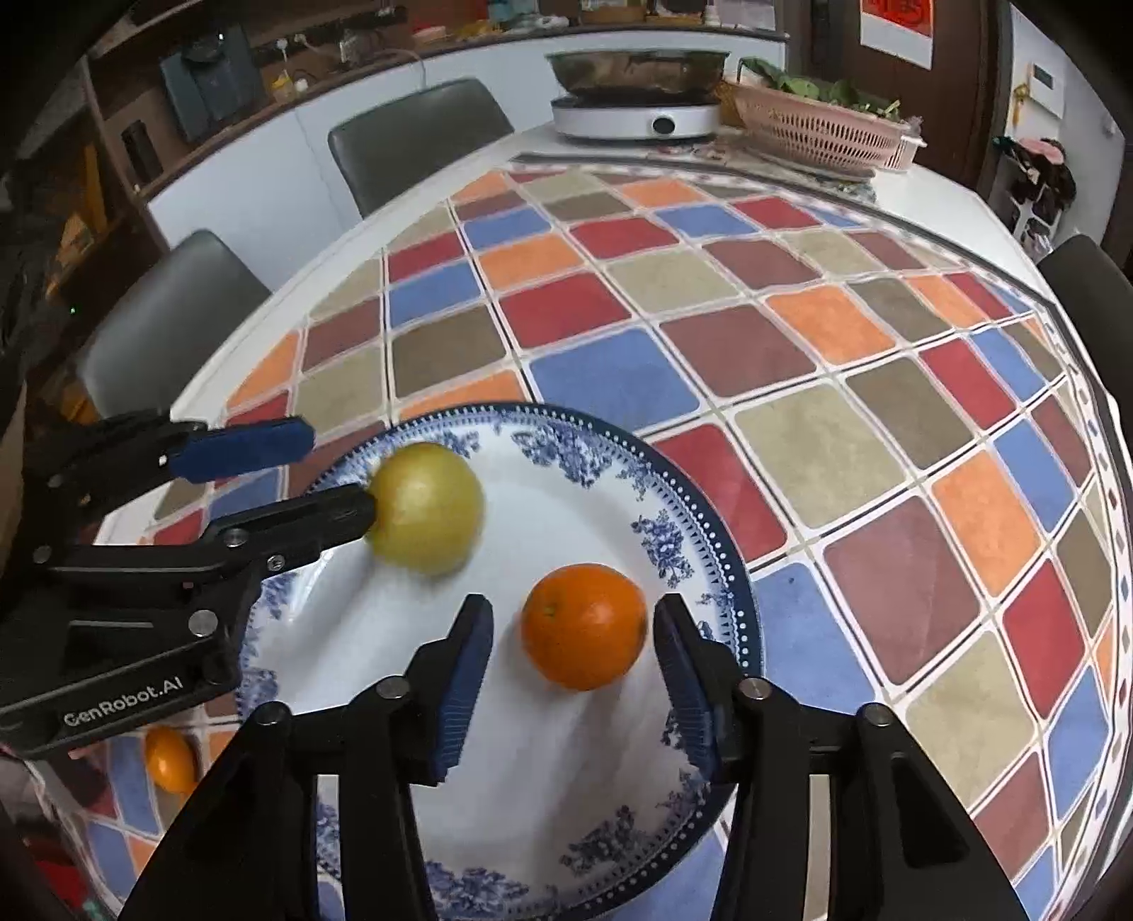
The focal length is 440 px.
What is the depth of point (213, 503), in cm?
21.8
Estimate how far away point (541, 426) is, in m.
0.190
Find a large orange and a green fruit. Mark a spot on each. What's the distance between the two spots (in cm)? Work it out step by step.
Large orange: at (584, 615), depth ≈ 11.9 cm
Green fruit: at (426, 494), depth ≈ 14.0 cm
Offset across the image ≈ 6.2 cm
Depth offset = 14.0 - 11.9 = 2.1 cm
Straight-line distance = √(offset across the image² + depth offset²) = √(6.2² + 2.1²) = 6.5 cm
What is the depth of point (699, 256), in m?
0.273
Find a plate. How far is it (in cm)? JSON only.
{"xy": [572, 800], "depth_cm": 11.9}
